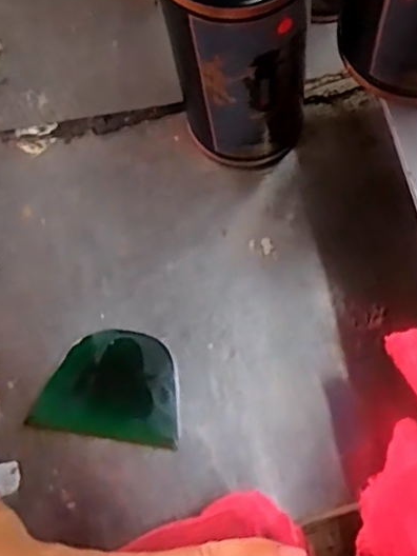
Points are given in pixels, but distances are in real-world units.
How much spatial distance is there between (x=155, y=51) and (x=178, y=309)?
195mm

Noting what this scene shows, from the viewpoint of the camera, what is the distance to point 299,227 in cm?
39.9

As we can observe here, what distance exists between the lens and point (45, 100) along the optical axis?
0.441 meters

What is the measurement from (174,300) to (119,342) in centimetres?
3.9

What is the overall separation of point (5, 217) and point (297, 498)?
24.6cm

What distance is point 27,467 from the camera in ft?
1.249

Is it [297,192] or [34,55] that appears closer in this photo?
[297,192]

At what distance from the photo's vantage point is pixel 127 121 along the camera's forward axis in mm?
434

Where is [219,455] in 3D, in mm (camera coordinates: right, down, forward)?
(9, 95, 373)

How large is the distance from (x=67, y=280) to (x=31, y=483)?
11.0 cm

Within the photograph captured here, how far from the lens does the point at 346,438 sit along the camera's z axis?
366mm

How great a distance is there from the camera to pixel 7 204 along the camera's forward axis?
0.423 m

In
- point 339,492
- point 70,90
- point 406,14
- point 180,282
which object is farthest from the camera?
point 70,90

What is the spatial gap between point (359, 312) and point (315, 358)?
39 mm

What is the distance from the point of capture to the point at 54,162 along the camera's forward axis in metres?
0.431

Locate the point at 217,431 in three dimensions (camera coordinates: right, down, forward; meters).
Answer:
(0.008, 0.083, 0.377)

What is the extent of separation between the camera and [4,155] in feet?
1.427

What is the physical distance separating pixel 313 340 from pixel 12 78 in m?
0.279

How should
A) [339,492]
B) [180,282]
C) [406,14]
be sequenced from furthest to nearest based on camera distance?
[180,282] → [339,492] → [406,14]

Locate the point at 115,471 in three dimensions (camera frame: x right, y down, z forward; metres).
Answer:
(-0.047, 0.100, 0.375)

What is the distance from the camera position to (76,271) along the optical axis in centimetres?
40.6

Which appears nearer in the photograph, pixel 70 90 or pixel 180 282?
pixel 180 282
